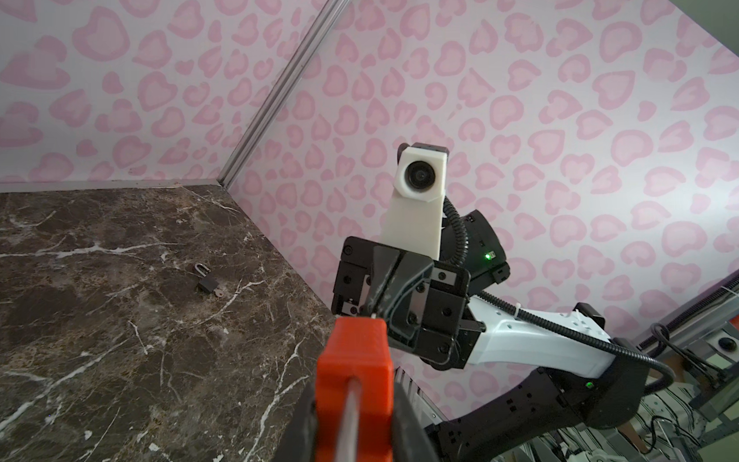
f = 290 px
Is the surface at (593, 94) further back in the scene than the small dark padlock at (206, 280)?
Yes
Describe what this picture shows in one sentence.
A black and white robot arm with a camera reaches over a dark marbled tabletop holding a small dark padlock-like object, with heart-patterned pink panels behind and an orange-red gripper part in the foreground.
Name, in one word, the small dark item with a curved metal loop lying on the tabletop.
Padlock
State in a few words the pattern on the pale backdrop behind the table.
Pink hearts
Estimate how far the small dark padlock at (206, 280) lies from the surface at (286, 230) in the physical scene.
34cm
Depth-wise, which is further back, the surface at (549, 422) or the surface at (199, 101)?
The surface at (199, 101)
